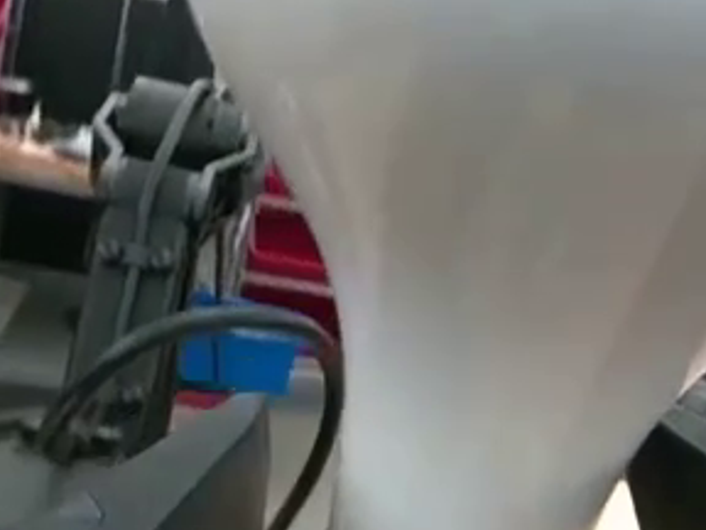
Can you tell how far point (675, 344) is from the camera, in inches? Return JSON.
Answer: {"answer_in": 3.2}
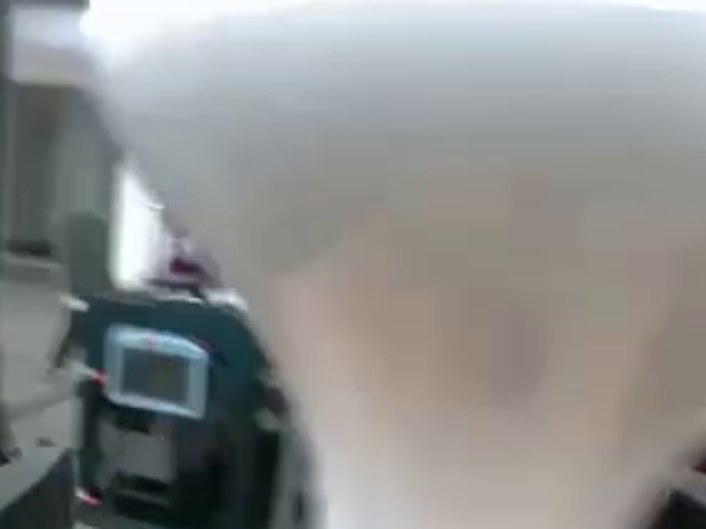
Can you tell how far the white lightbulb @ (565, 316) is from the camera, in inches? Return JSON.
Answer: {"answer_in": 2.9}
